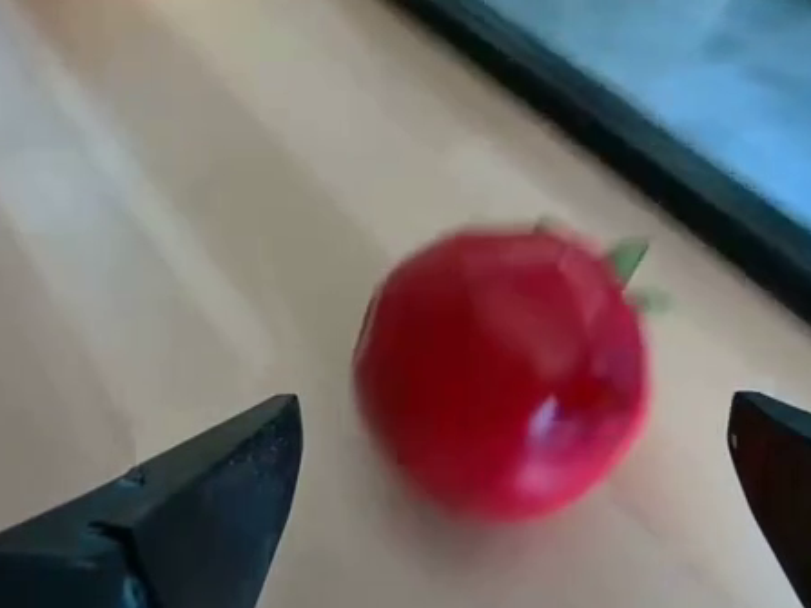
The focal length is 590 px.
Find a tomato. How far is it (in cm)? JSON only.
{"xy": [501, 356], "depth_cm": 11.6}
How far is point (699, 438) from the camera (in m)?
0.177
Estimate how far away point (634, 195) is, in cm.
23.7
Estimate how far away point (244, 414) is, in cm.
9.3
